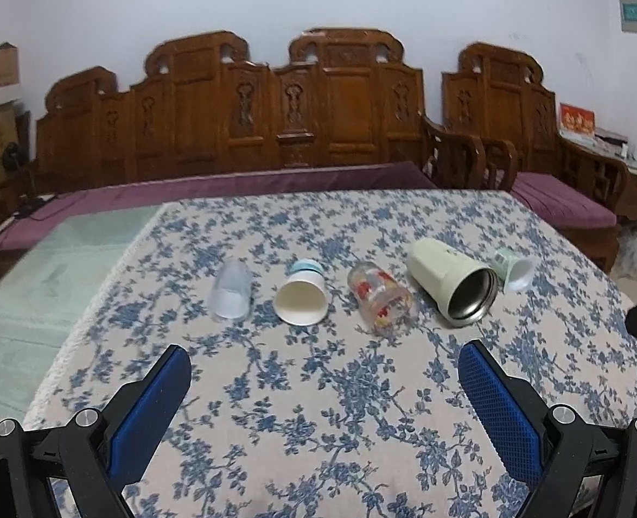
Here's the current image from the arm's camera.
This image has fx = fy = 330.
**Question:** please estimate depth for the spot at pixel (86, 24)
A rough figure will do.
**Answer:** 111 centimeters

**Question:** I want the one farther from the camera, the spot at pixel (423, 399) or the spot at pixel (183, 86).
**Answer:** The spot at pixel (183, 86)

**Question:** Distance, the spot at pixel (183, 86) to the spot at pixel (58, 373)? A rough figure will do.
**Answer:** 139 centimeters

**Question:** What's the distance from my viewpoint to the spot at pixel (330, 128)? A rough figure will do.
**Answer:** 141 centimeters

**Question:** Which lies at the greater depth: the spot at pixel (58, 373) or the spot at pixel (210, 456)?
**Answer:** The spot at pixel (58, 373)

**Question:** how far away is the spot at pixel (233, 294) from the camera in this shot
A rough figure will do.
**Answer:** 44 centimeters

